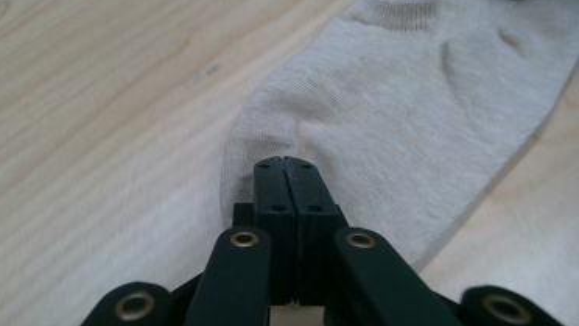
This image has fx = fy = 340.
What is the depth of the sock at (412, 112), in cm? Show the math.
True size ~ 8.3 cm
Opposite edges: (319, 35), (494, 179)
Size in the image = sqrt((494 - 319)**2 + (179 - 35)**2) = 227 px
Depth = focal length * true size / size in the image = 340 * 8.3 / 227 = 12.4 cm
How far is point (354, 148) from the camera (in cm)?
10.3
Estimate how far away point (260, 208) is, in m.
0.08
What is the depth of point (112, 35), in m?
0.16
